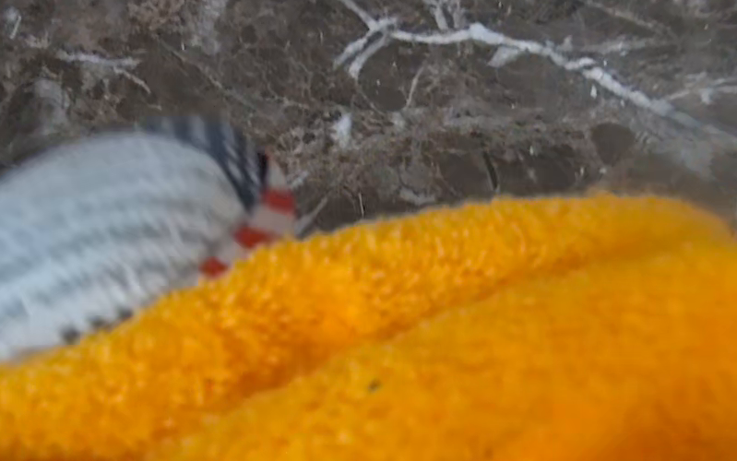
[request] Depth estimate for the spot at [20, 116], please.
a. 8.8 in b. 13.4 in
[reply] b
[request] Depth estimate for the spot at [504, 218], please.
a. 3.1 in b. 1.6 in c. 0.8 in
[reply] a
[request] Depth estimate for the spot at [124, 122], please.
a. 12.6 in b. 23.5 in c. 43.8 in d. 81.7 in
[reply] a
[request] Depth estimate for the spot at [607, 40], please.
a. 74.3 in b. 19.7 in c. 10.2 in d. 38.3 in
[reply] c
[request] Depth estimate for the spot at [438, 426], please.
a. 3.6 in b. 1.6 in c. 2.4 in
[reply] c
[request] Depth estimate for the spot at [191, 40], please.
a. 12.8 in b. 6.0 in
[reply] a
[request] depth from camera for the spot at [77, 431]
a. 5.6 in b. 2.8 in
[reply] b
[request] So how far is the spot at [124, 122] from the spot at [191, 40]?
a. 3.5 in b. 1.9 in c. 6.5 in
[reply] b
